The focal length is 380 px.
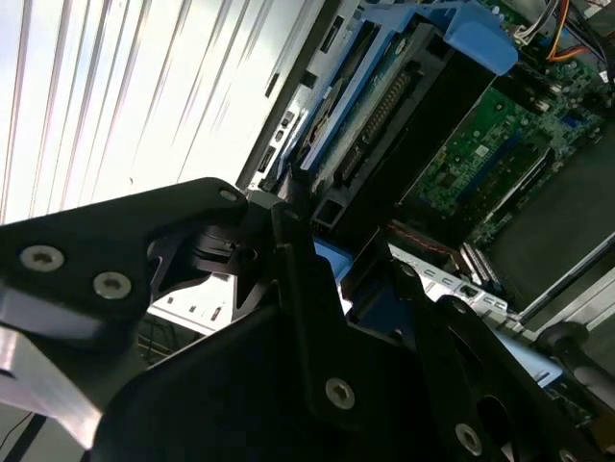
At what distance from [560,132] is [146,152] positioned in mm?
528

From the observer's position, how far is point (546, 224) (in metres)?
0.45

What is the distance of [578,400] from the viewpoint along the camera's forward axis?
73.00 inches

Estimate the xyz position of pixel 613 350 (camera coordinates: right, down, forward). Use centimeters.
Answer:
(54.1, 21.3, 66.1)

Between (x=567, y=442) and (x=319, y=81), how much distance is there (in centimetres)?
27.4

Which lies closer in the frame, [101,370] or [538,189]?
[101,370]

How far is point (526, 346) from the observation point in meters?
0.65

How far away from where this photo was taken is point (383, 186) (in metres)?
0.12

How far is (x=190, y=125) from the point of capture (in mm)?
493

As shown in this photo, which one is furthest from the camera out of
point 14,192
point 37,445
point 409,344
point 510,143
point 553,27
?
point 37,445

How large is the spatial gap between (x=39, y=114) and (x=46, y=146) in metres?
0.04

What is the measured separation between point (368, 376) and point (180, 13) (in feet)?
1.55

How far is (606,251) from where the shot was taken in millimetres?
362

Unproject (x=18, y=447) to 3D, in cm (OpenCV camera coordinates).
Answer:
(-92.0, 69.8, 121.1)

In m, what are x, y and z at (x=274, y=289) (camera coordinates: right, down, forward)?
(-0.008, 0.014, 0.092)

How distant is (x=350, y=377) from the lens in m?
0.07

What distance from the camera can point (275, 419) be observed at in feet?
0.21

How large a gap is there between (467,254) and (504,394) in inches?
17.36

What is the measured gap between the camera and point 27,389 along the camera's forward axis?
0.227 feet

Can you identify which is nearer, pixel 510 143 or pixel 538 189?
pixel 510 143

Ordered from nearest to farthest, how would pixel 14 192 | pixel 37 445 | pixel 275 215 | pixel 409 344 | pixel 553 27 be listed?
pixel 409 344, pixel 275 215, pixel 553 27, pixel 14 192, pixel 37 445

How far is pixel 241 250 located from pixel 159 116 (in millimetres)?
440

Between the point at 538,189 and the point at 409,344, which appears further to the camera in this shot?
the point at 538,189
